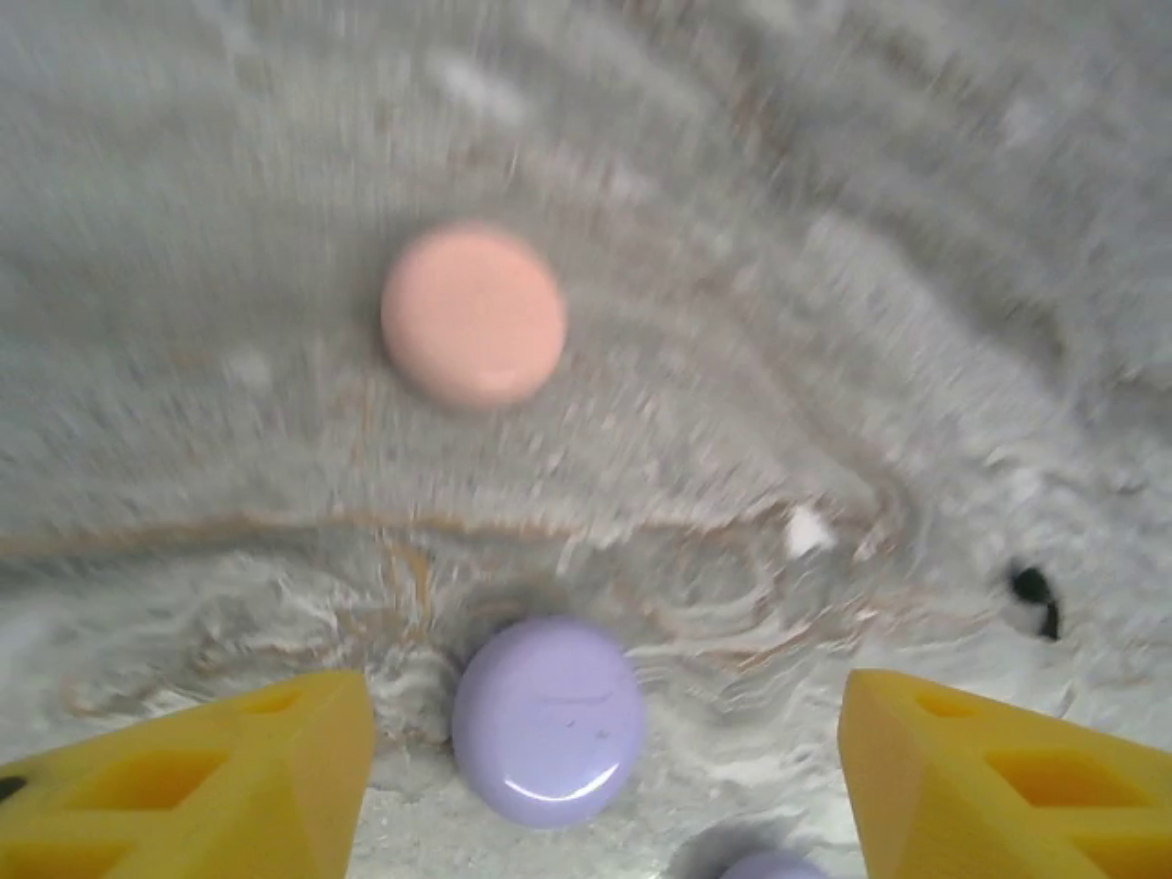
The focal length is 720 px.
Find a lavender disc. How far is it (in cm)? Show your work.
Position in the image: (546, 720)
Endpoints: (501, 814), (594, 629)
Span in the image = sqrt((594 - 501)^2 + (814 - 629)^2) = 207 px
Real span: about 4.7 cm
Distance from the camera = focal length * real span / span in the image = 720 * 4.7 / 207 = 16.3 cm
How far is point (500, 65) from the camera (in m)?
0.230
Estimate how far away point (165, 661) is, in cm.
15.4
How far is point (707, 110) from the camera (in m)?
0.269
